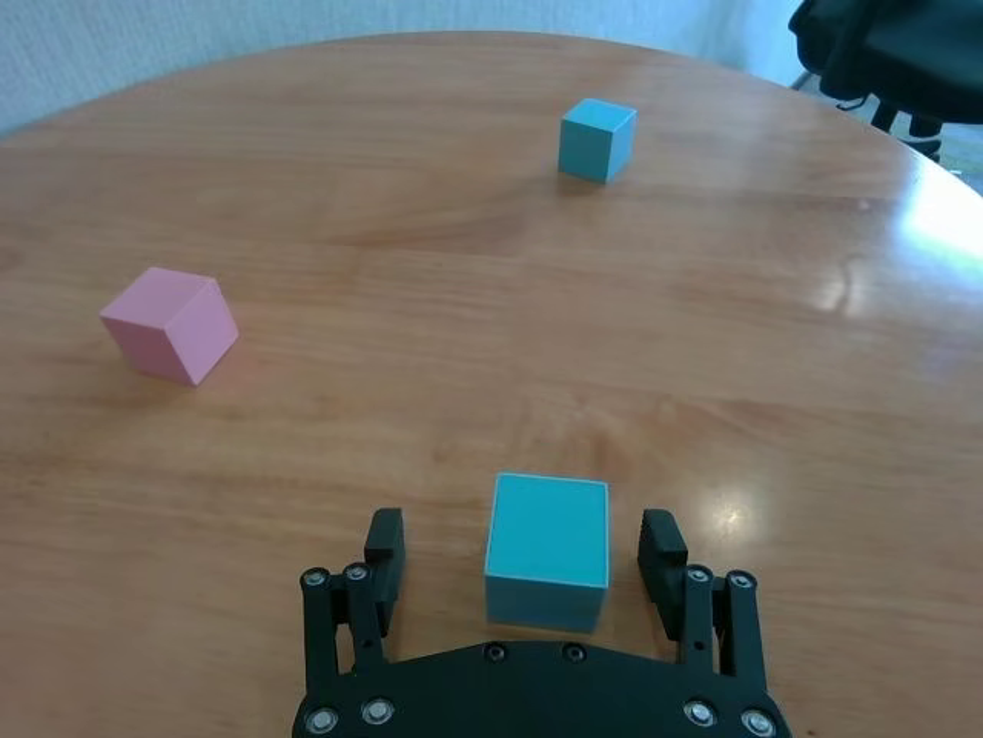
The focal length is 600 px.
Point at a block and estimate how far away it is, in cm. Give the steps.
Location: (549, 549)
Endpoints: (541, 628), (556, 476)
Size in the image = sqrt((556 - 541)^2 + (628 - 476)^2) = 153 px
True size ≈ 4.1 cm
Distance = focal length * true size / size in the image = 600 * 4.1 / 153 = 16.1 cm
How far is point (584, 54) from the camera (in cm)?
45.4
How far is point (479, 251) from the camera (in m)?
0.29
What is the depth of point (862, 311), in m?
0.25
